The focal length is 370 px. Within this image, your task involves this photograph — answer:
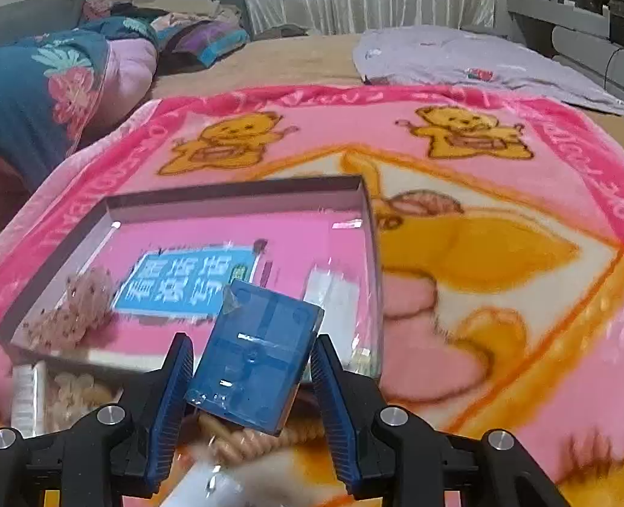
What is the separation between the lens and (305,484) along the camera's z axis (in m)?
0.175

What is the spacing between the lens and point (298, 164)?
0.464 metres

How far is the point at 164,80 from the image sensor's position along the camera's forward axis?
1106 mm

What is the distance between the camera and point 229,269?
1.027ft

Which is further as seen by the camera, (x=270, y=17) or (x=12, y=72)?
(x=270, y=17)

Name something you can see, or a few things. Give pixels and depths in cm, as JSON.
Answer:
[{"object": "blue plastic case", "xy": [255, 364], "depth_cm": 10.4}, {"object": "lilac cloth", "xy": [484, 68], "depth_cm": 77.2}, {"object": "blue card", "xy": [188, 286], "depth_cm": 30.1}]

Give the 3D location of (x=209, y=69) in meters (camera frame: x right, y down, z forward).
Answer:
(-0.339, -0.648, 1.147)

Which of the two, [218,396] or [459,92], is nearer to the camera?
[218,396]

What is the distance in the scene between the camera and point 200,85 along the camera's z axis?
38.03 inches

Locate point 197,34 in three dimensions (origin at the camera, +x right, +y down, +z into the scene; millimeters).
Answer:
(-400, -826, 1168)

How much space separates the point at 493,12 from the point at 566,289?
288.2cm

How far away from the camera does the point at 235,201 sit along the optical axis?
0.382 meters

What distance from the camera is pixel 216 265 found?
0.319 m

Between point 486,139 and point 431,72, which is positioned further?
point 431,72

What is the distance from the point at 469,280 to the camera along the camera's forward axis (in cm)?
28.7

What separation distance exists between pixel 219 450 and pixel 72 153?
57.9 cm

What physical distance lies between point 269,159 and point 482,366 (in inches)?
14.51

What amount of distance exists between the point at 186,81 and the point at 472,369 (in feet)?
3.775
